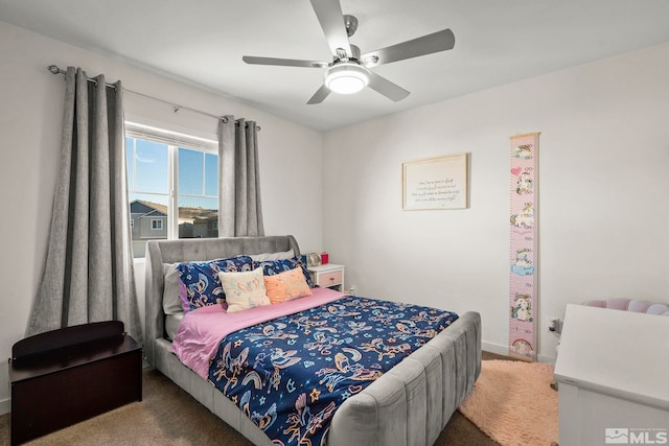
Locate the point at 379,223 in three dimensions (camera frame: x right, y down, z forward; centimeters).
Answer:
(58, 0, 391)

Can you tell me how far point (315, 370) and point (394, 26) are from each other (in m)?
2.20

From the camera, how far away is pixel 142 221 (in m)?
2.84

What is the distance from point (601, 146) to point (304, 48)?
2532 millimetres

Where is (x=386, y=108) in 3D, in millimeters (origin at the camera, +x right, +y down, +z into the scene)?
(600, -1334, 3564)

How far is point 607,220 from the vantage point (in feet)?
8.21

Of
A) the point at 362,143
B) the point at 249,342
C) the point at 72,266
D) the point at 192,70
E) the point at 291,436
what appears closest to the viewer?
the point at 291,436

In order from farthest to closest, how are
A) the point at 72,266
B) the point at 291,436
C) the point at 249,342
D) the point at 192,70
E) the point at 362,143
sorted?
the point at 362,143 → the point at 192,70 → the point at 72,266 → the point at 249,342 → the point at 291,436

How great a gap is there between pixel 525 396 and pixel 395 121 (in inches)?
118

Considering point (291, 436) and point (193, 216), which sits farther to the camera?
point (193, 216)

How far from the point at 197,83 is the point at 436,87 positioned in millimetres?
2332

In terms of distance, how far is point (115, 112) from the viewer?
8.13 feet

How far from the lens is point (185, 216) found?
3115mm

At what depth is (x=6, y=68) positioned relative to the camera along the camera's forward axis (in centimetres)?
209

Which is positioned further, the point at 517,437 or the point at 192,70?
the point at 192,70

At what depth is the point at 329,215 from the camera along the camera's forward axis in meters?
4.45

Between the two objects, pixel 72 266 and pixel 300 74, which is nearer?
pixel 72 266

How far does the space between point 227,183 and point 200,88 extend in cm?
97

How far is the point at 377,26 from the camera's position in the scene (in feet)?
6.85

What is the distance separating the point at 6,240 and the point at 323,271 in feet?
8.99

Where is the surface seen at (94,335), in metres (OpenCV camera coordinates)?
(-1.76, 0.83, 2.25)

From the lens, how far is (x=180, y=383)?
2.25 m

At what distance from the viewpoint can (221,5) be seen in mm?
1908
